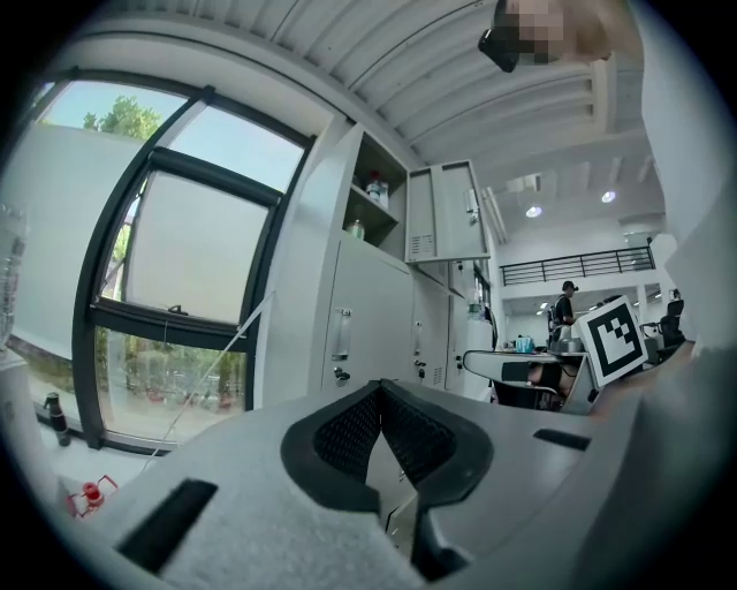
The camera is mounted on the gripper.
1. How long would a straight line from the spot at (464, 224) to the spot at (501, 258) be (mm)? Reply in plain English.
Around 6972 mm.
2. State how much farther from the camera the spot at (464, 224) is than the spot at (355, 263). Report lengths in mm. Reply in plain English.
About 98 mm.
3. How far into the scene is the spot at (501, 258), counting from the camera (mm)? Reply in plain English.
It's about 5616 mm away.
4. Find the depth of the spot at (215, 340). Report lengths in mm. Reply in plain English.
It's roughly 664 mm from the lens.
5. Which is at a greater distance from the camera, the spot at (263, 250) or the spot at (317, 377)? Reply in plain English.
The spot at (263, 250) is deeper.
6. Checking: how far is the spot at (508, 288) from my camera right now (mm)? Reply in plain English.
5298 mm, roughly.
